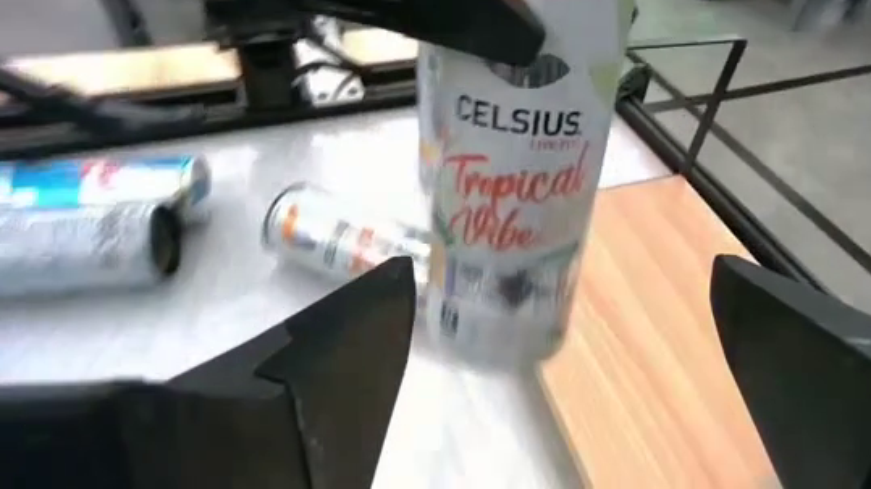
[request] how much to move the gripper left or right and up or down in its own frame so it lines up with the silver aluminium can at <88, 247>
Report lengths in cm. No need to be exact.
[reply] 29 cm to the left and 9 cm down.
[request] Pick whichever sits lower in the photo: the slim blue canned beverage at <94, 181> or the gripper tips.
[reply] The gripper tips.
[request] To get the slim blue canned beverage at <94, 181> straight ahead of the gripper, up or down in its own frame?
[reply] Down.
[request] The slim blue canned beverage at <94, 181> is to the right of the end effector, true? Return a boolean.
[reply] False
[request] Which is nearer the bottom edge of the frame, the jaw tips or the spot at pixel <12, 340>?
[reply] The spot at pixel <12, 340>.
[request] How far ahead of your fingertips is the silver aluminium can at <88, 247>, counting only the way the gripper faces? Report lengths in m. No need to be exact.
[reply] ~0.21 m.
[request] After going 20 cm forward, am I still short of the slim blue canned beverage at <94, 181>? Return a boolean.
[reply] True
